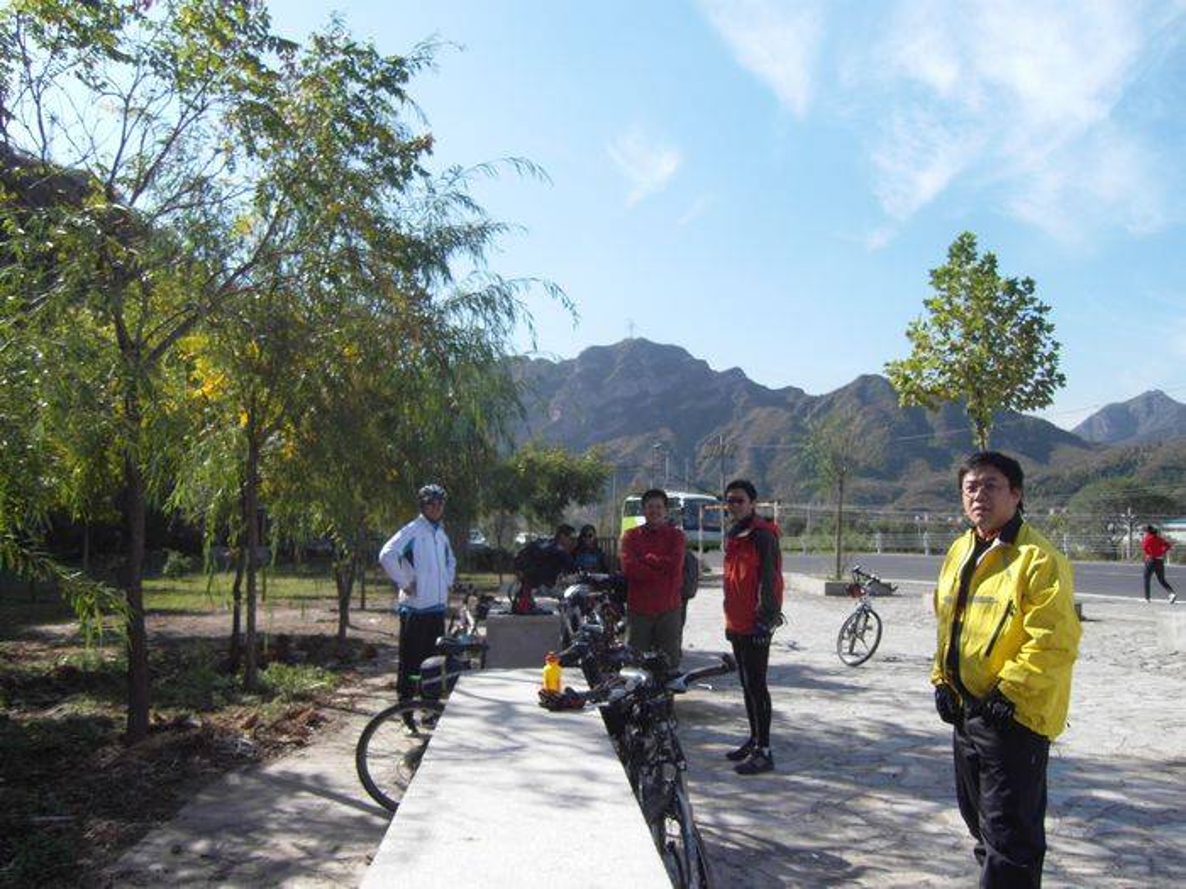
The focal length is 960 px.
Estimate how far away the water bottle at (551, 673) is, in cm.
399.2
